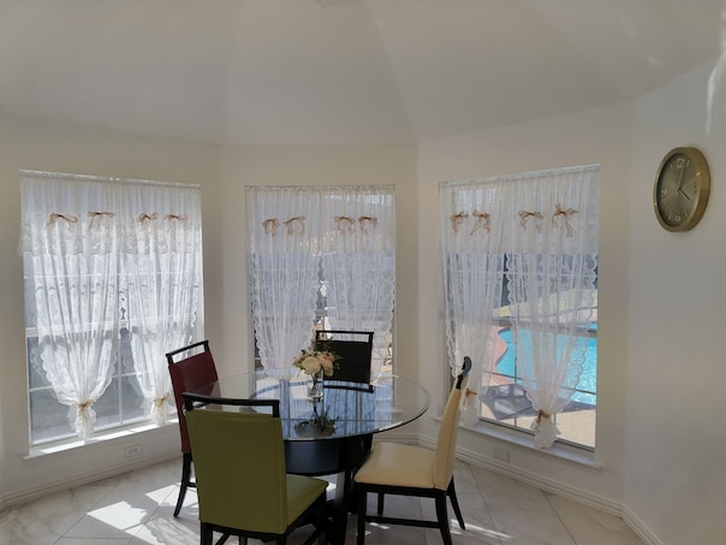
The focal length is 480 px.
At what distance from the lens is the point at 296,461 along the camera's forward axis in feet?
8.65

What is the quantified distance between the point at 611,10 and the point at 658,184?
2.96 ft

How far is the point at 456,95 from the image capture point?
3293 millimetres

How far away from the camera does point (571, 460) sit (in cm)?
311

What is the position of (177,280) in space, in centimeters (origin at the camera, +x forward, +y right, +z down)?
(374, -147, 7)

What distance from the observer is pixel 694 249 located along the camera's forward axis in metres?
2.34

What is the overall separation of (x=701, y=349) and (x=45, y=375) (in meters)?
3.92

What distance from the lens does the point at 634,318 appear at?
2842 millimetres

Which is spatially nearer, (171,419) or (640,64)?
(640,64)

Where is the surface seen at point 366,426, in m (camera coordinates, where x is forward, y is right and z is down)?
(2.44, 0.01, 0.79)

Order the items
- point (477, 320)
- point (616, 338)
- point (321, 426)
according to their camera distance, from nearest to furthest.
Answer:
point (321, 426), point (616, 338), point (477, 320)

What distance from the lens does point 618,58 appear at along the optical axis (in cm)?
258

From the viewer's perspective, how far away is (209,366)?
10.7 ft

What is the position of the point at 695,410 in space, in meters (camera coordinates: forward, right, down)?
(2.33, 1.61, 0.67)

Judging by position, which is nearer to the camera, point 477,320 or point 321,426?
point 321,426

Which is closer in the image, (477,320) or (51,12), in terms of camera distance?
(51,12)

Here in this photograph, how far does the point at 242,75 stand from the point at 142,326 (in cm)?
198

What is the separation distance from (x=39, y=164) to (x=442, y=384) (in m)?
3.30

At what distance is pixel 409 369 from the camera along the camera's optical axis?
3969mm

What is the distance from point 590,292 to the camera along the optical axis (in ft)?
10.1

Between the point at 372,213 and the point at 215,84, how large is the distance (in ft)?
4.87

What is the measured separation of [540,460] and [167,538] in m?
2.41

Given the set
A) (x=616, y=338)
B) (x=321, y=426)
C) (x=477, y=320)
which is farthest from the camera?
(x=477, y=320)
